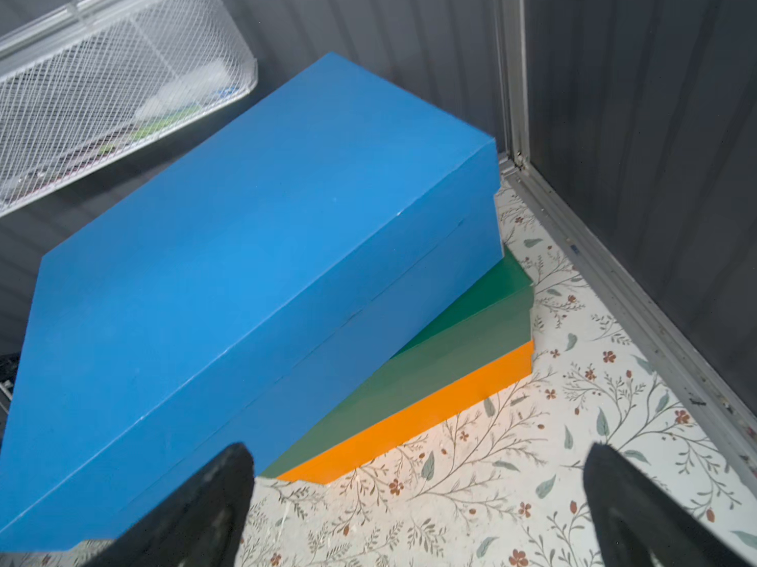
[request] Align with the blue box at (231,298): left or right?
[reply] Left
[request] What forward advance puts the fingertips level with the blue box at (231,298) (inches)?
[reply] 4.6 inches
